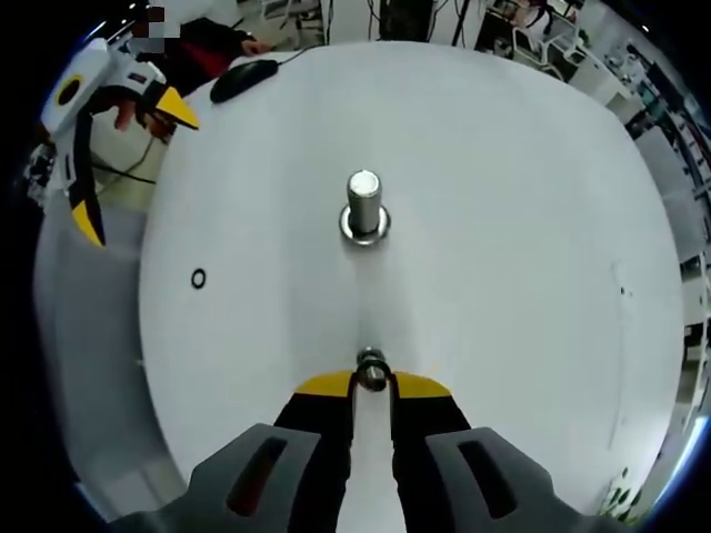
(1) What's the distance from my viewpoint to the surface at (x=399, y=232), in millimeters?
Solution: ~182mm
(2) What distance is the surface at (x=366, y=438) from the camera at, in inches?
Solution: ~5.8in
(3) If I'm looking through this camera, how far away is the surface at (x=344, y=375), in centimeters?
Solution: ~9.9cm
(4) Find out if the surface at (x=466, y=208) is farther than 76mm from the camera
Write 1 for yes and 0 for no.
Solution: 1
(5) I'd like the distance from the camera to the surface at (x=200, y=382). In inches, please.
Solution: ~6.2in
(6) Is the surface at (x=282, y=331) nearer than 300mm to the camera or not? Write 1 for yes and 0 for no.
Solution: 1
